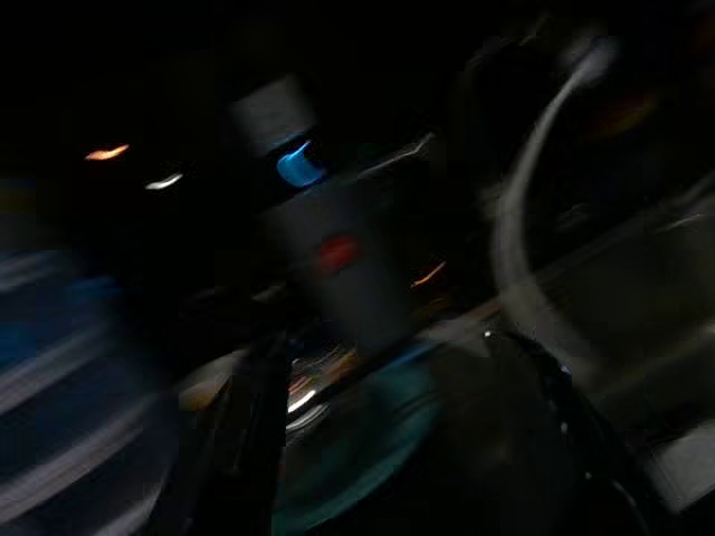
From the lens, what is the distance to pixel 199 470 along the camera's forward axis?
0.217 feet

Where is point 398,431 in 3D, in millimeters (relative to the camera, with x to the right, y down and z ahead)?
(32, 139, 385)

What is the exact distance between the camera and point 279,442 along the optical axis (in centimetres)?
8.1

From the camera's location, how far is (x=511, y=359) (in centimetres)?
9.5

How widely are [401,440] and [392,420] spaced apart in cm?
2.1

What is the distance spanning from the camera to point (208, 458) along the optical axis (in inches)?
2.67

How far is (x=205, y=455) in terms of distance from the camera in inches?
2.69

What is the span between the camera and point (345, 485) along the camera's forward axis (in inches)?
13.41

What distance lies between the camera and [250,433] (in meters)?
0.07

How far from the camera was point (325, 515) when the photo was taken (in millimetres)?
314

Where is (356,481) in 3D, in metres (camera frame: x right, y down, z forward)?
(-0.003, 0.162, 0.343)

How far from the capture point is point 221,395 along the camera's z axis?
0.08m

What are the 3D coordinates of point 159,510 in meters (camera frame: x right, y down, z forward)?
(-0.027, 0.033, 0.061)

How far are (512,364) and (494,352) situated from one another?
0.038ft
